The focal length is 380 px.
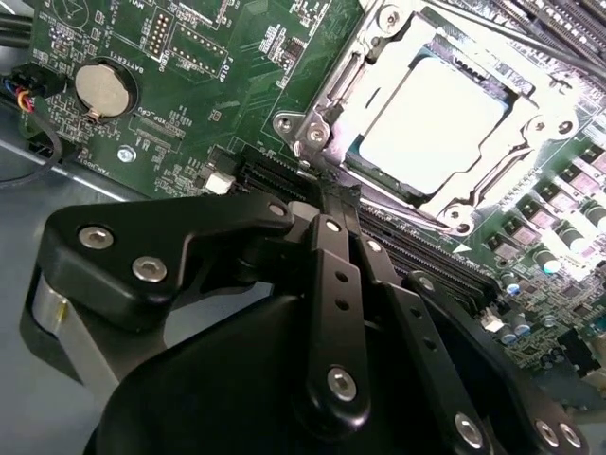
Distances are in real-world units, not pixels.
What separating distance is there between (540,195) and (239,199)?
13.2cm

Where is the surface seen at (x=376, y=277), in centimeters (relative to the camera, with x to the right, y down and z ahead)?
(2.1, 1.5, 10.6)

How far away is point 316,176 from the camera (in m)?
0.160

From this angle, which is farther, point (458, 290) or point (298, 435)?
point (458, 290)

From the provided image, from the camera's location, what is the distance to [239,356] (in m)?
0.068

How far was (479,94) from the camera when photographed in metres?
0.132

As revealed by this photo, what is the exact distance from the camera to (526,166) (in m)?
0.153

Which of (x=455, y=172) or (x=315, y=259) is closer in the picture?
(x=315, y=259)

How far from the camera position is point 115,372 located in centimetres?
6.3

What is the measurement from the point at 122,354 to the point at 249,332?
0.075 feet

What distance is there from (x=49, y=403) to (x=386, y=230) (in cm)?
25.2

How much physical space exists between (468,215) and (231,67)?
117 millimetres

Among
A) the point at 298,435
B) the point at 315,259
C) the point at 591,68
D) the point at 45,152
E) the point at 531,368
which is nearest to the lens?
the point at 298,435

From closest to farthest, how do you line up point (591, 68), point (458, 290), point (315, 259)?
point (315, 259) < point (591, 68) < point (458, 290)

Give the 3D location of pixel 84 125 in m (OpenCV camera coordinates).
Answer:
(-0.090, -0.041, 0.155)

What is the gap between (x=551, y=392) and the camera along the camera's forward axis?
216 mm

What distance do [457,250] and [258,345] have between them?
137mm

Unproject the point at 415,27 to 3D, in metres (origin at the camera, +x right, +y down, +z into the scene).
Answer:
(0.038, -0.065, 0.123)

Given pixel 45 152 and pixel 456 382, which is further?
pixel 45 152

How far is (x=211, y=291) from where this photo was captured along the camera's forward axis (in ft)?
0.336

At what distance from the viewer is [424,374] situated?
7.3cm

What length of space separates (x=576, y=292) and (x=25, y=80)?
0.261 m

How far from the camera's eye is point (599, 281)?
0.611 ft
